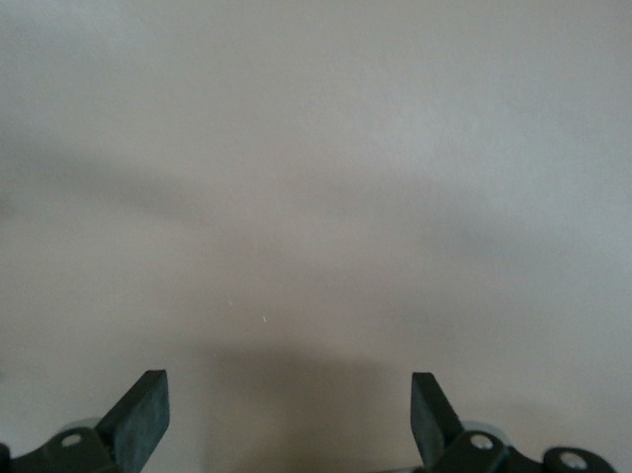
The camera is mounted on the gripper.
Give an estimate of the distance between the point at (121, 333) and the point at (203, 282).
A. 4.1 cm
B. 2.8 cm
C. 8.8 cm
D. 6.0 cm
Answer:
C
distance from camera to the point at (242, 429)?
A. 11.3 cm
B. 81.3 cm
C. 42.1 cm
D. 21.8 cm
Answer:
C
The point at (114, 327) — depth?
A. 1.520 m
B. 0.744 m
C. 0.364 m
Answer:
C
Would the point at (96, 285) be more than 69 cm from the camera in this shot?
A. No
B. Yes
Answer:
A
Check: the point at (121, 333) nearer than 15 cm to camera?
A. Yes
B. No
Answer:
B
